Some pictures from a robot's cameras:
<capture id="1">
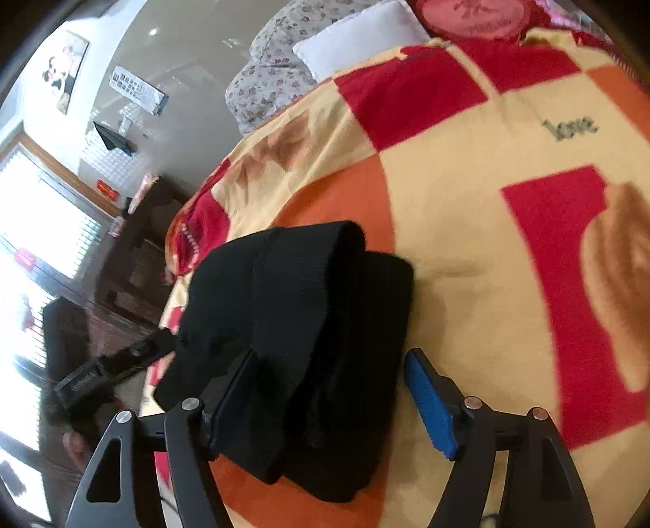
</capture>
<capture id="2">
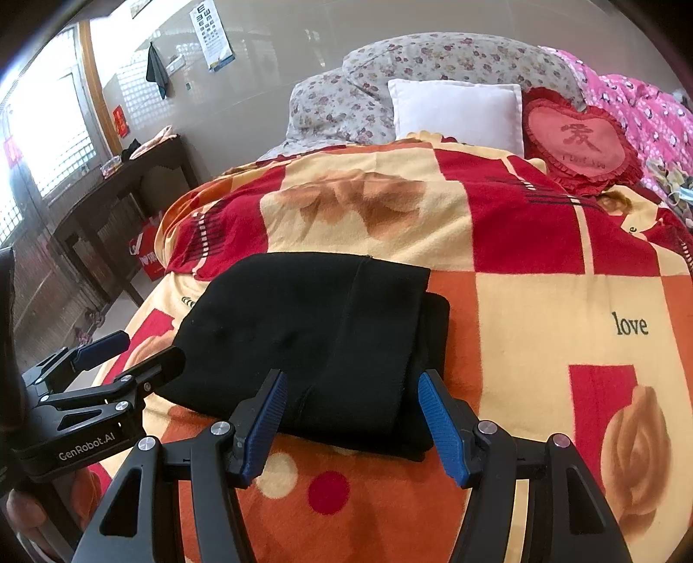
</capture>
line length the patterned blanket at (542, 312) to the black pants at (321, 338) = 7.7 inches
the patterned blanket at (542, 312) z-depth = 7.7 inches
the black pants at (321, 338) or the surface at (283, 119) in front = The black pants at (321, 338)
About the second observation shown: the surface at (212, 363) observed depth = 7.0 inches
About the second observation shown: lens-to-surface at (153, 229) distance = 50.0 inches
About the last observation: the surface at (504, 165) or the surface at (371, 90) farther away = The surface at (371, 90)
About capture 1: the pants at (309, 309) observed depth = 4.4 inches
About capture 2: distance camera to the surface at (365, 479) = 5.8 inches
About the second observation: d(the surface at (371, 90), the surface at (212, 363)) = 35.8 inches
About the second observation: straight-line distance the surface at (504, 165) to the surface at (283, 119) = 45.1 inches
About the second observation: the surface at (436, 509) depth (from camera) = 4.9 inches
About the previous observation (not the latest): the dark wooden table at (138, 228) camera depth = 49.9 inches
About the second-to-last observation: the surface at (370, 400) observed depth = 4.2 inches
